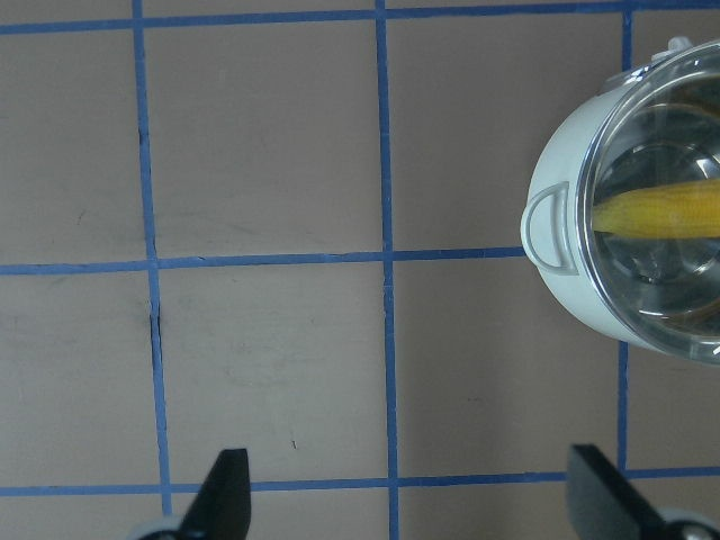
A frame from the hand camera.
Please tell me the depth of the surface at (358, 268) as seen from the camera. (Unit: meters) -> around 0.530 m
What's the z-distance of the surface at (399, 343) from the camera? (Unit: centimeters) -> around 53.6 cm
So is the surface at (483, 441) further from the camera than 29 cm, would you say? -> yes
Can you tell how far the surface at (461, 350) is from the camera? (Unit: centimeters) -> around 53.6 cm
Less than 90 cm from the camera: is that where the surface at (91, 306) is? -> yes
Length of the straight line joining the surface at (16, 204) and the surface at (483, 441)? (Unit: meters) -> around 0.537 m
